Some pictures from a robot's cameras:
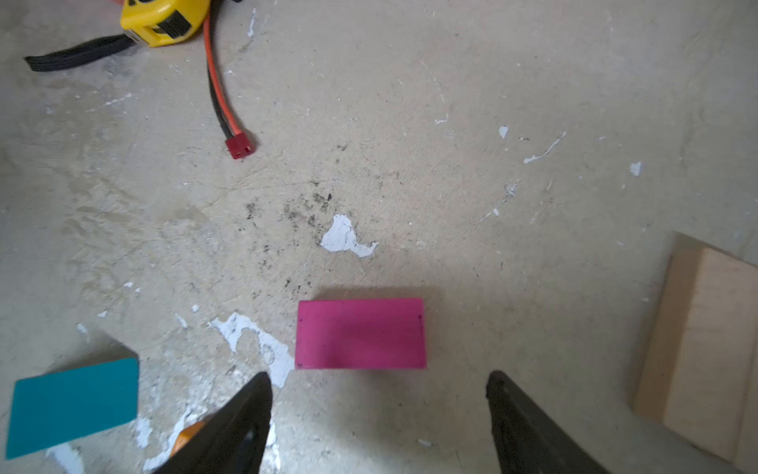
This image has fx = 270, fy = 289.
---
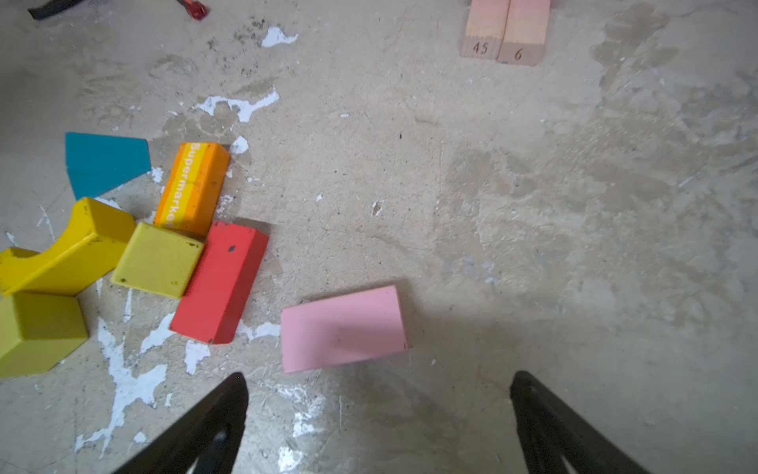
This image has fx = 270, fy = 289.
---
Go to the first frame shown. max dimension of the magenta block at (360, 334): 2.4 inches
